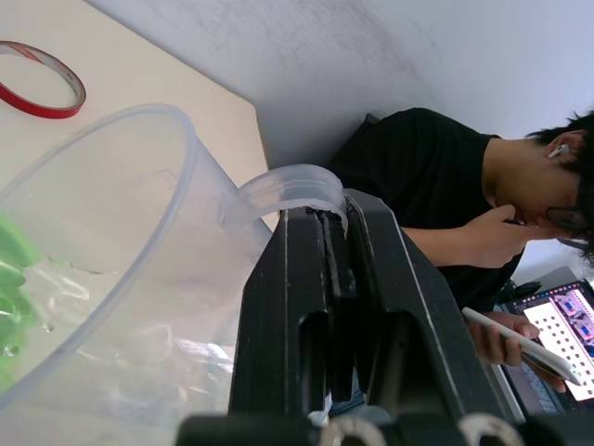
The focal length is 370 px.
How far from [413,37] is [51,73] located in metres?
0.608

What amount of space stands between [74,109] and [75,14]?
0.213 meters

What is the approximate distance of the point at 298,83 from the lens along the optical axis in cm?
71.9

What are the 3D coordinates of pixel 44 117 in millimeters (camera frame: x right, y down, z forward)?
(-250, -100, 358)

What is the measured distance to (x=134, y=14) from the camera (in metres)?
0.549

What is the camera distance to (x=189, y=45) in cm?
60.7

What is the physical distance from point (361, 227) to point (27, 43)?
1.625ft

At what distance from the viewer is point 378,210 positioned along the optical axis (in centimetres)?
7.6

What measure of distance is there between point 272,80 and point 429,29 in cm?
31.4

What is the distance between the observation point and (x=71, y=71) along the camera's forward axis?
417 millimetres

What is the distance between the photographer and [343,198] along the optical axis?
8.3cm

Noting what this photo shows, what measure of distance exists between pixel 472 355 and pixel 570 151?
27.15 inches

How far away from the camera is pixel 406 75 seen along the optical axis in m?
0.765

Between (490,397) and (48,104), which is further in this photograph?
(48,104)

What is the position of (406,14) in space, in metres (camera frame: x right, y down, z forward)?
(0.200, -0.370, 0.656)

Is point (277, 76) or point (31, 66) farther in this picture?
point (277, 76)

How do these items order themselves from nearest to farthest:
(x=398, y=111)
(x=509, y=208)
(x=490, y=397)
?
(x=490, y=397)
(x=509, y=208)
(x=398, y=111)

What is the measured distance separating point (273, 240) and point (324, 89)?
0.730m

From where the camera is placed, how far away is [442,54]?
0.739 metres

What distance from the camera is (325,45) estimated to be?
2.206ft

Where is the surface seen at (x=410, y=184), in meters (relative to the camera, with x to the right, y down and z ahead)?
(0.226, -0.068, 0.724)

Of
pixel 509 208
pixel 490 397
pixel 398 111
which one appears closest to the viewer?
pixel 490 397

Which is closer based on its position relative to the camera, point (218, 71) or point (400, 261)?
point (400, 261)
